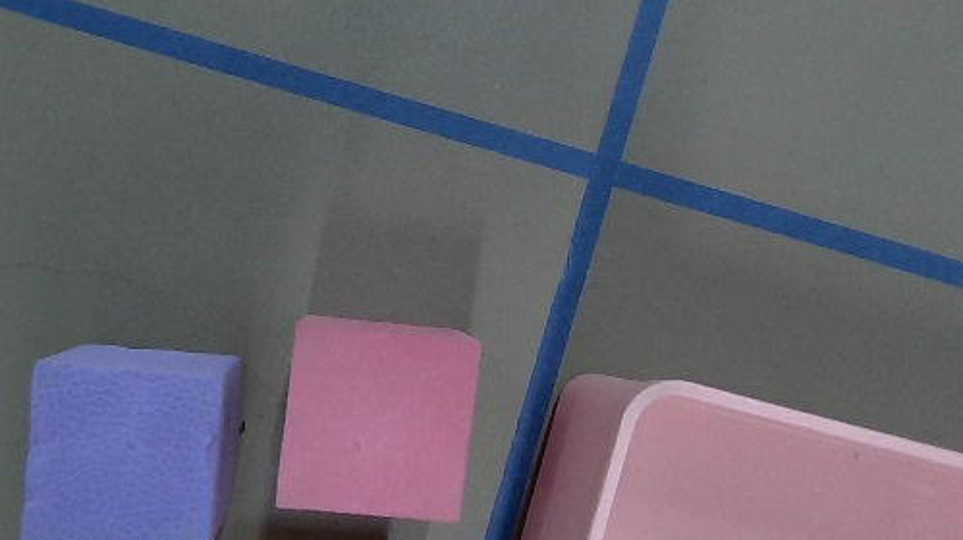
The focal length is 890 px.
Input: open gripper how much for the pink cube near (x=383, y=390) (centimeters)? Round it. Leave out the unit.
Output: 6
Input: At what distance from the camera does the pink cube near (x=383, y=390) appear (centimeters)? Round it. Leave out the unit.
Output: 28
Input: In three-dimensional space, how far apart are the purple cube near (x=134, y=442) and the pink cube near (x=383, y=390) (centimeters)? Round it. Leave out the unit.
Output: 8
